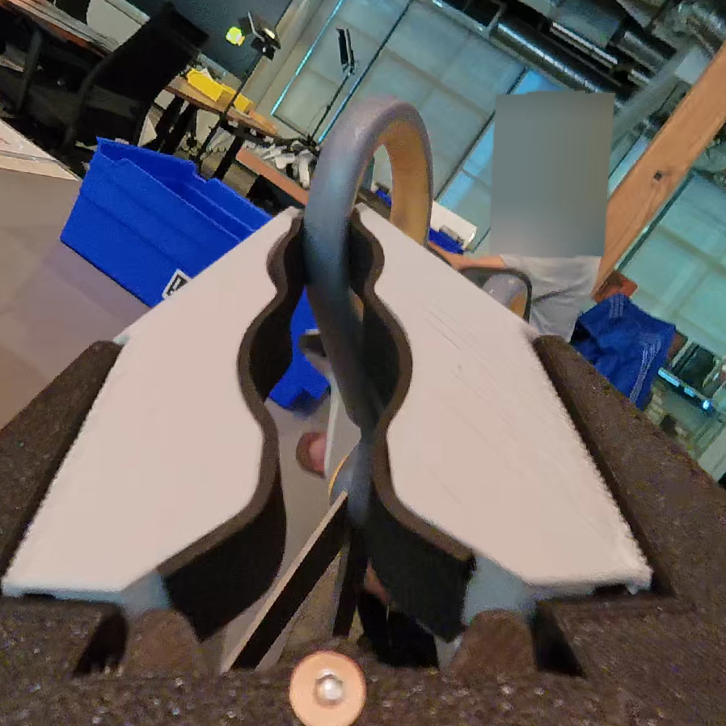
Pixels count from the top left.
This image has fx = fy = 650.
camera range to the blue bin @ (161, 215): 54.6 centimetres
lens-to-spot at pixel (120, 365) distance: 9.0 centimetres
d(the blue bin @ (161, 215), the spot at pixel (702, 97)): 282.5 centimetres
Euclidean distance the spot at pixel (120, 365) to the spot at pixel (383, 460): 3.9 centimetres
